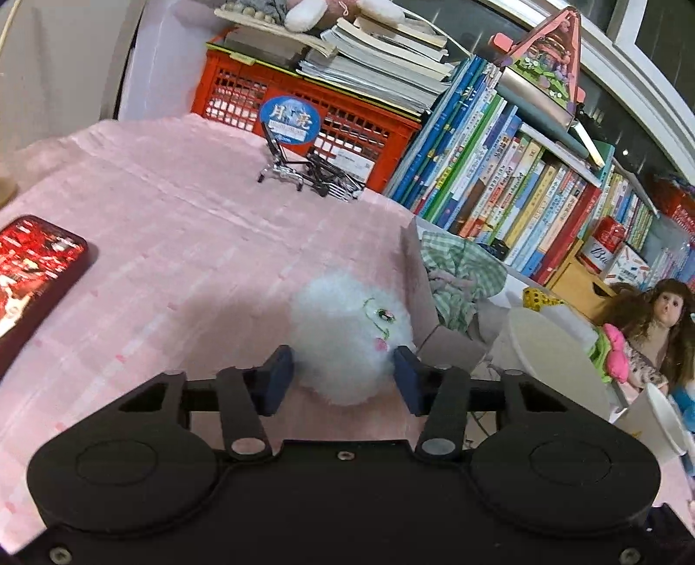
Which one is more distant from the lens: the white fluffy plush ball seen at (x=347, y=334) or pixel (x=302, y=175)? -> Pixel (x=302, y=175).
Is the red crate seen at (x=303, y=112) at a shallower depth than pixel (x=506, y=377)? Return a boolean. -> False
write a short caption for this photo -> a robot gripper reaches for a fluffy white ball on a cluttered table.
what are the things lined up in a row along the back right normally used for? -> reading
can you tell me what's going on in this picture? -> a black two-fingered gripper is at a white fluffy ball on a pink cloth, with books, a red plastic basket, a doll and other clutter behind it.
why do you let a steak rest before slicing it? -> resting helps the meat hold onto its juices when you cut it.
